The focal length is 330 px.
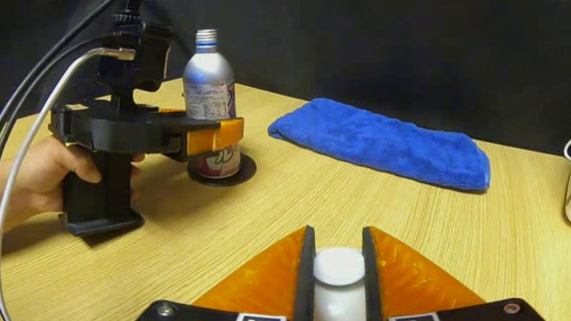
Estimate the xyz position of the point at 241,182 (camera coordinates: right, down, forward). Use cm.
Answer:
(-5.8, 3.5, 41.8)

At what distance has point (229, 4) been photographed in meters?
0.671

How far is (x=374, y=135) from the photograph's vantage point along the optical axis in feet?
1.665

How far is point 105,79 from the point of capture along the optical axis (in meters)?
0.259

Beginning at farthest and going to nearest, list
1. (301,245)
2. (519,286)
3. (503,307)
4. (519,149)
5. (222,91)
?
(519,149), (222,91), (519,286), (301,245), (503,307)

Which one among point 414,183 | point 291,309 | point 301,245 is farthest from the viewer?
point 414,183

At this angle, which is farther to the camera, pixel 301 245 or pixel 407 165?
pixel 407 165

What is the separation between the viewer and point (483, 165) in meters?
0.403

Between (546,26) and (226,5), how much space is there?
0.684 metres

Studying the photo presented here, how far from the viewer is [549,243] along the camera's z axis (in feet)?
0.867

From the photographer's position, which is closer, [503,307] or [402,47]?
[503,307]

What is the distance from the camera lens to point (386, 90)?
55.9cm

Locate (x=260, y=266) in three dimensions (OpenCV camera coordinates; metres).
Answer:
(-0.011, 0.050, 0.124)

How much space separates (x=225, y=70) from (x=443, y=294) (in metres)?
0.315

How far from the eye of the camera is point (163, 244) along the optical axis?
309mm

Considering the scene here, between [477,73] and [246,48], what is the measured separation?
519 mm

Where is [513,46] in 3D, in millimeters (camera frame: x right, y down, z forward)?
(352, -185, 369)

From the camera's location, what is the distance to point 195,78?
325 millimetres

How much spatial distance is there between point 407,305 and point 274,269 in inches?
2.10

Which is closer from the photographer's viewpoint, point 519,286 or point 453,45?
point 519,286

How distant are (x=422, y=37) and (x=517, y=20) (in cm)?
16.9

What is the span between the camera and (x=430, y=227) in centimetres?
33.0

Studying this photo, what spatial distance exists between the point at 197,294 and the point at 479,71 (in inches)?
20.59
